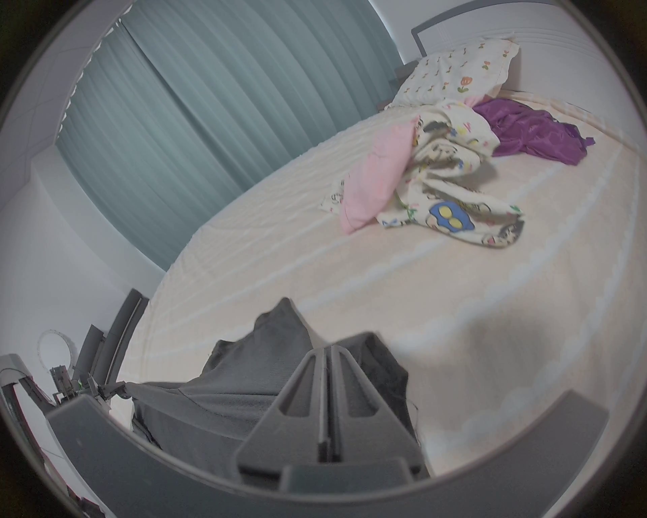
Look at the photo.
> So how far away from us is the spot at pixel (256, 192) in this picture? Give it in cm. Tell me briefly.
About 80.3 cm from the camera.
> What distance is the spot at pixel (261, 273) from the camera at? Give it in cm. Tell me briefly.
I'd estimate 28.3 cm.
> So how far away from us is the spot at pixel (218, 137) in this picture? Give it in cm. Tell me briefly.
Roughly 105.1 cm from the viewpoint.
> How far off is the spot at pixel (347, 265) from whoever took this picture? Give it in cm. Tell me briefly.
Close to 20.0 cm.
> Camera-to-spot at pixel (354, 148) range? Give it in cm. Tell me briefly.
About 50.9 cm.
